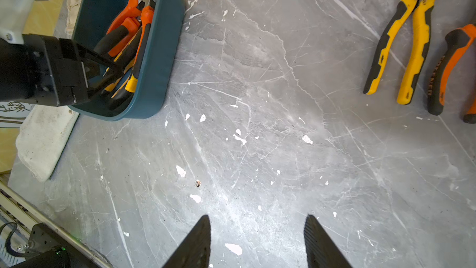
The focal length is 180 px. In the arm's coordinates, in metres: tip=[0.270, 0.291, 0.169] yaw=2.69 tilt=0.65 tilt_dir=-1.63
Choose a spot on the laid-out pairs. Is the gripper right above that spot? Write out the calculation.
Laid-out pairs: pixel (417, 46)
Spot straight below the gripper: (286, 178)
Error right in the picture ≈ 0.158 m
Error up in the picture ≈ 0.152 m
Picture right, in the arm's axes = (cos(yaw), sin(yaw)) = (cos(2.69), sin(2.69)) = (-0.900, 0.436)
Picture up, in the arm's axes = (-sin(yaw), cos(yaw)) = (-0.436, -0.900)
Move = error right * picture right + error up * picture up = 0.158 * (-0.900, 0.436) + 0.152 * (-0.436, -0.900) = (-0.208, -0.068) m
Target = tip + move = (0.270, 0.291) + (-0.208, -0.068) = (0.062, 0.223) m
Distance to move = sqrt((-0.208)^2 + (-0.068)^2) = 0.219 m
Lined up (within 0.02 m)? 0.219 >= 0.02, so no
